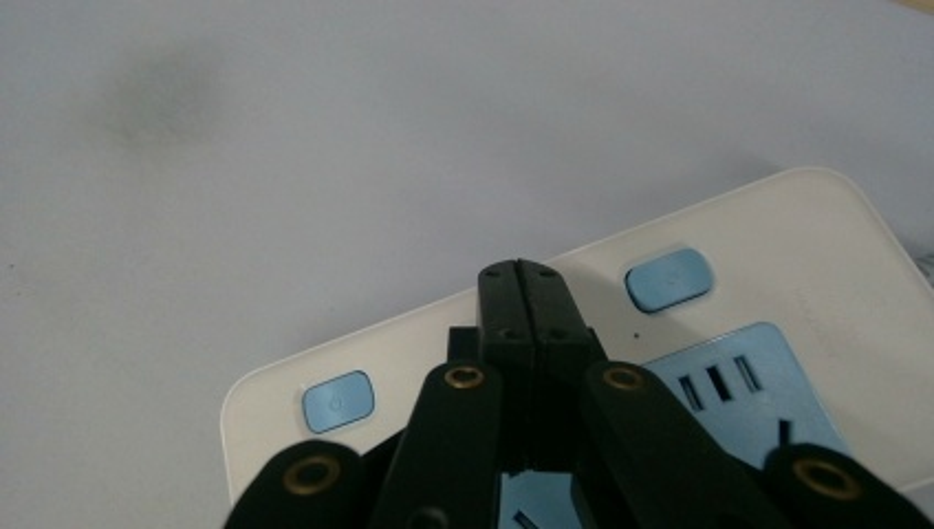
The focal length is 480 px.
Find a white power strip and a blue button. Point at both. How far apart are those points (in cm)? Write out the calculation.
White power strip: at (816, 272), depth ≈ 10.7 cm
Blue button: at (338, 400), depth ≈ 11.6 cm
Offset across the image ≈ 11.5 cm
Depth offset = 11.6 - 10.7 = 0.9 cm
Distance = sqrt(offset across the image^2 + depth offset^2) = sqrt(11.5^2 + 0.9^2) = 11.5 cm
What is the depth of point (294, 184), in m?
0.170
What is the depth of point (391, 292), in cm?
15.1
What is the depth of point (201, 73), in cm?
19.5
